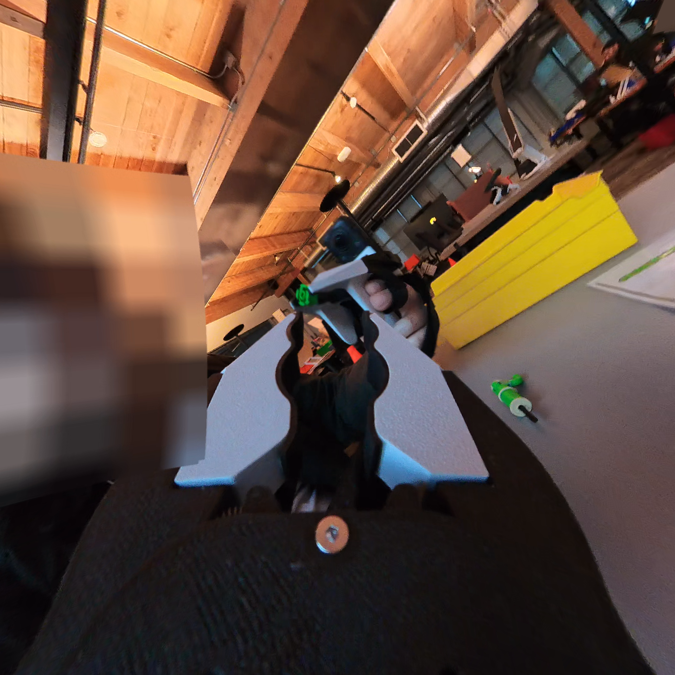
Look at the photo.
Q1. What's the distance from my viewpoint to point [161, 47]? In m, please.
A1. 2.25 m

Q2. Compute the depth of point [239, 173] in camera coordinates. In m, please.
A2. 3.30 m

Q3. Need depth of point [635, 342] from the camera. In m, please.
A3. 0.23 m

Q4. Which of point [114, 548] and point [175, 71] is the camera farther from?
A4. Point [175, 71]

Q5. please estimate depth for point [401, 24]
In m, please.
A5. 3.92 m

